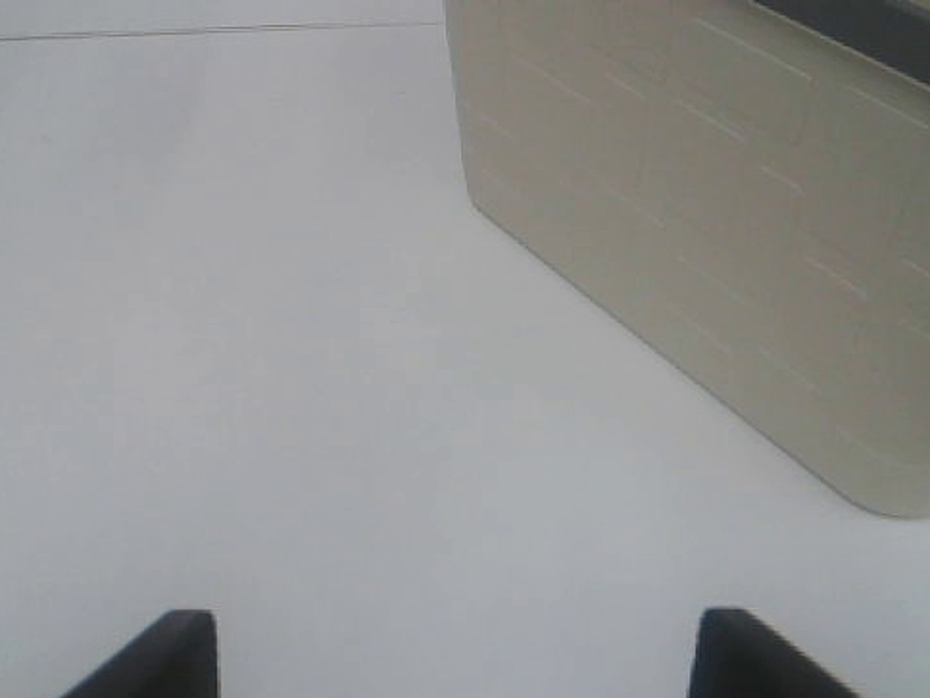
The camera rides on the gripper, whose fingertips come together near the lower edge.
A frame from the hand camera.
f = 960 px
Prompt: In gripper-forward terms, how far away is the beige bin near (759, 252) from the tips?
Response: About 26.2 centimetres.

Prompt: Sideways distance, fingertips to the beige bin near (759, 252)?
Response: 12.2 centimetres to the right.

